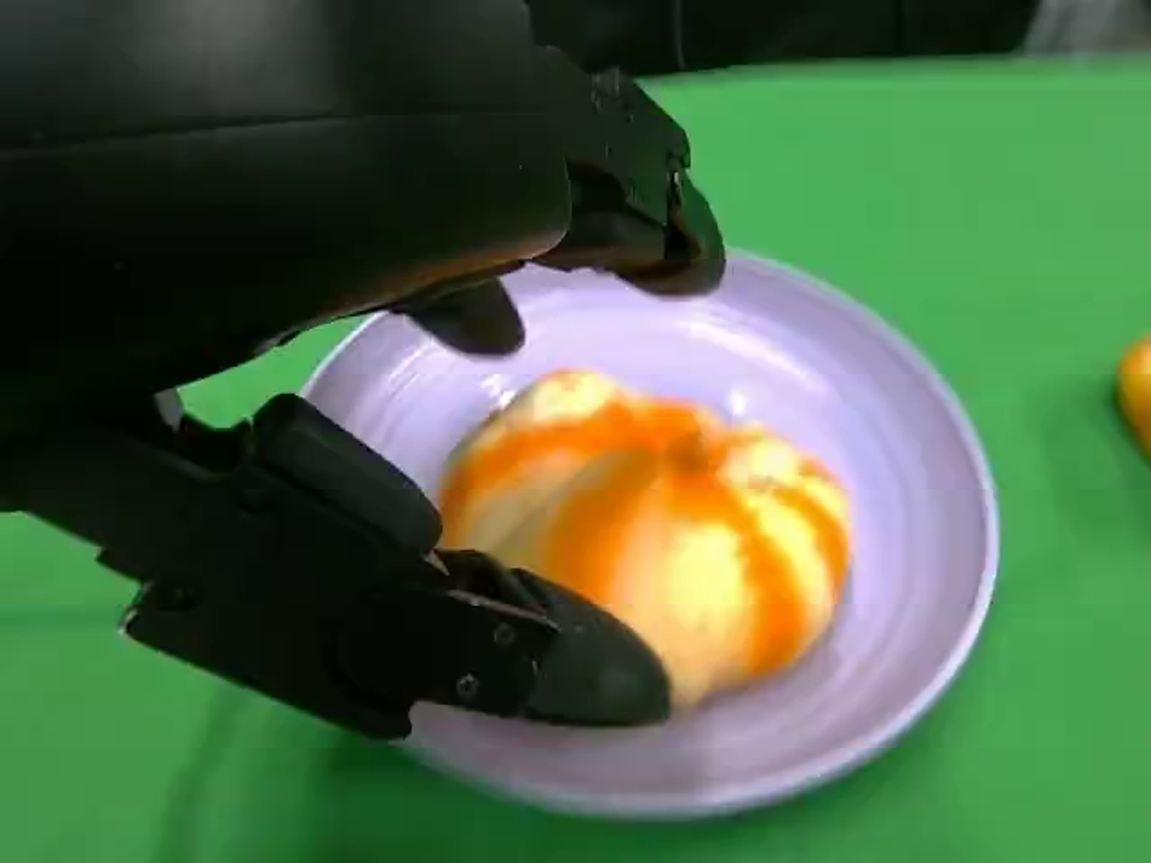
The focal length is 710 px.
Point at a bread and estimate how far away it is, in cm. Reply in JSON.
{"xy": [666, 522], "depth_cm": 16.3}
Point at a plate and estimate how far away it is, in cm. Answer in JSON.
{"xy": [900, 448], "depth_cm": 22.3}
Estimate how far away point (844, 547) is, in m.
0.18
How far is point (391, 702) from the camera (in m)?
0.10
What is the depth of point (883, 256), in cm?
30.9
